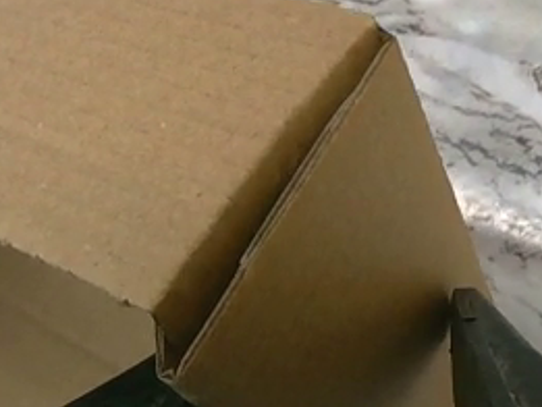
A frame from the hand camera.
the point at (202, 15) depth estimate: 11 cm
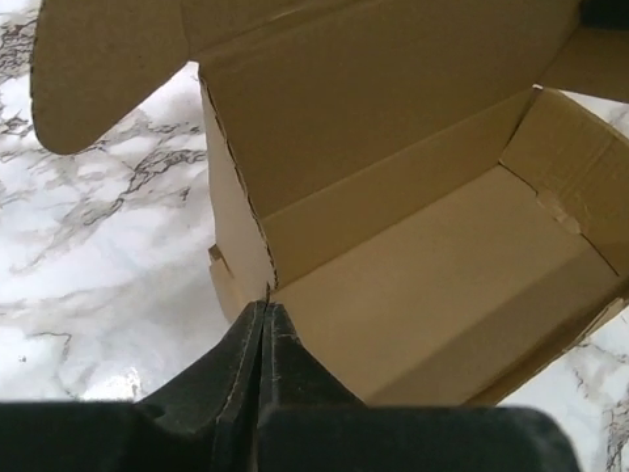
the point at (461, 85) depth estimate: 20 cm
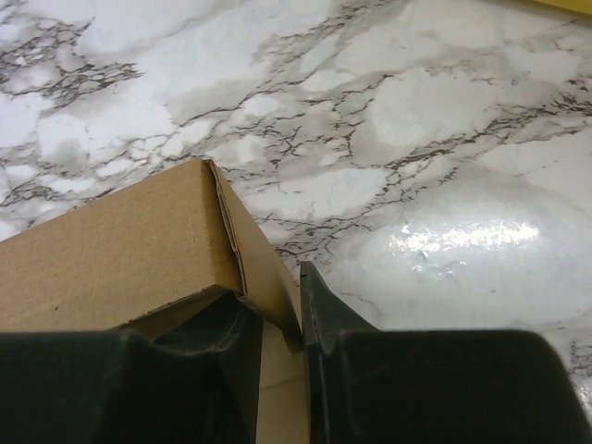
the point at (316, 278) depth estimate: 12 cm
